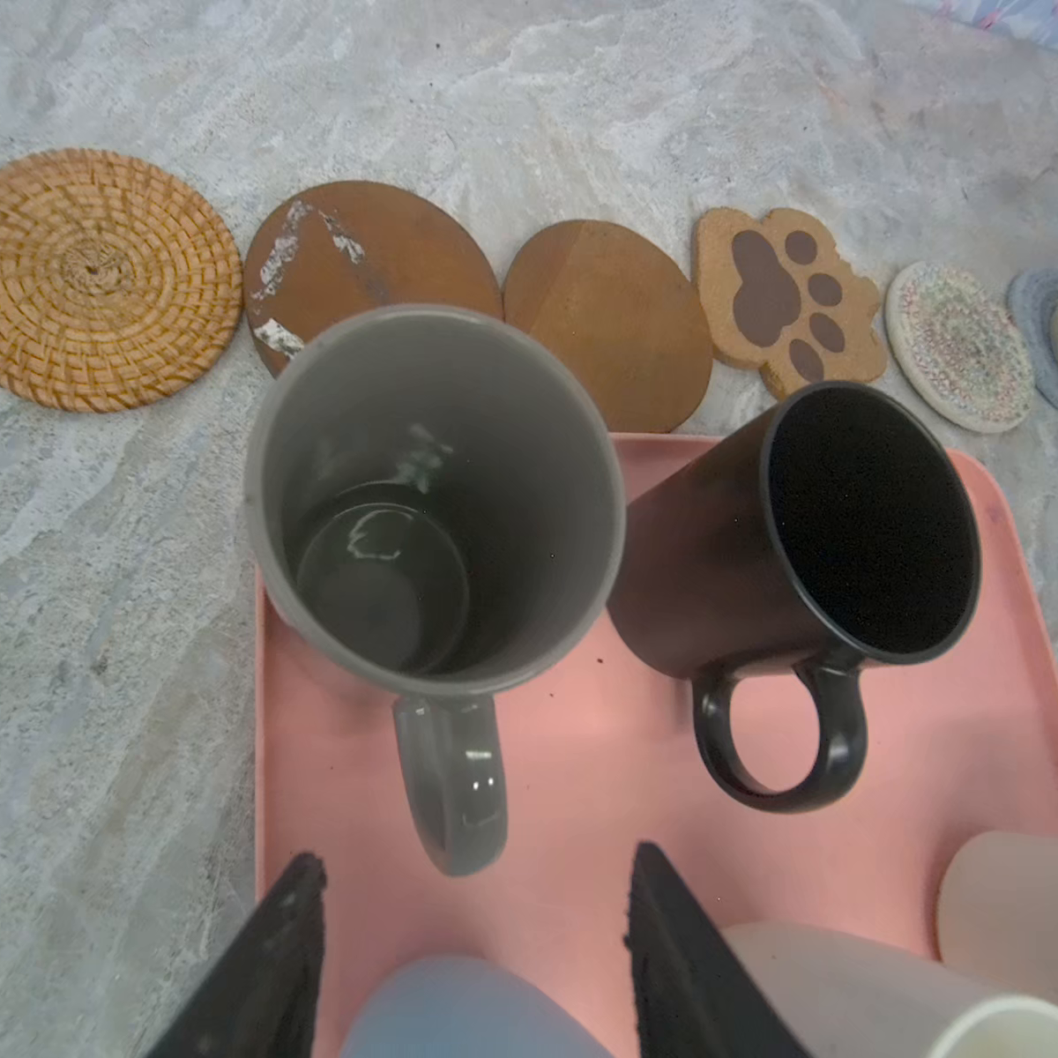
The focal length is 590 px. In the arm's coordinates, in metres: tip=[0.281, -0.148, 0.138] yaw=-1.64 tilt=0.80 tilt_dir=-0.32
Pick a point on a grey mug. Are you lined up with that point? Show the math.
Grey mug: at (431, 494)
Going straight down, the gripper lands at: (374, 808)
Offset right in the image: about 0.014 m
Offset up in the image: about 0.101 m
Image right, in the arm's axes = (cos(yaw), sin(yaw)) = (cos(-1.64), sin(-1.64)) = (-0.069, -0.998)
Image up, in the arm's axes = (-sin(yaw), cos(yaw)) = (0.998, -0.069)
Move = offset right * image right + offset up * image up = 0.014 * (-0.069, -0.998) + 0.101 * (0.998, -0.069) = (0.100, -0.021) m
Goal = tip + move = (0.281, -0.148) + (0.100, -0.021) = (0.381, -0.169) m
Length of the move = sqrt(0.100^2 + (-0.021)^2) = 0.102 m
Lined up (within 0.02 m)? 0.102 >= 0.02, so no
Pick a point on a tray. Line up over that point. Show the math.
Tray: at (597, 732)
Going straight down, the gripper lands at: (374, 808)
Offset right in the image: about 0.089 m
Offset up in the image: about 0.023 m
Image right, in the arm's axes = (cos(yaw), sin(yaw)) = (cos(-1.64), sin(-1.64)) = (-0.069, -0.998)
Image up, in the arm's axes = (-sin(yaw), cos(yaw)) = (0.998, -0.069)
Move = offset right * image right + offset up * image up = 0.089 * (-0.069, -0.998) + 0.023 * (0.998, -0.069) = (0.017, -0.090) m
Goal = tip + move = (0.281, -0.148) + (0.017, -0.090) = (0.298, -0.238) m
Length of the move = sqrt(0.017^2 + (-0.090)^2) = 0.092 m
Lined up before moving (within 0.02 m)? 0.092 >= 0.02, so no
